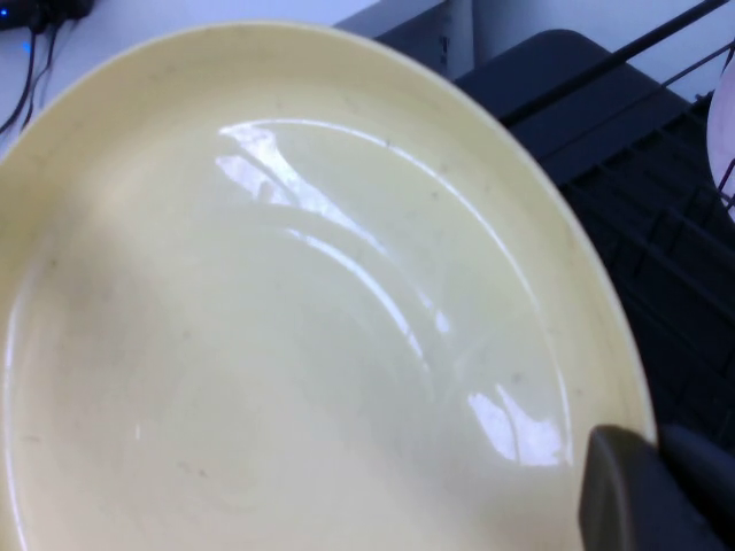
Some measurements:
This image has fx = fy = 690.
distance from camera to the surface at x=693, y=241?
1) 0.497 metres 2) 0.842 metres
1)
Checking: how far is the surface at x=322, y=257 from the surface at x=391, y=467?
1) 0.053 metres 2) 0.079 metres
1)
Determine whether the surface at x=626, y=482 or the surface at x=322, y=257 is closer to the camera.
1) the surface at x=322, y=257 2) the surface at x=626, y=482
2)
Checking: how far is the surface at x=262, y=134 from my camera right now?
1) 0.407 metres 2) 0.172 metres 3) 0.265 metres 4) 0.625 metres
2)
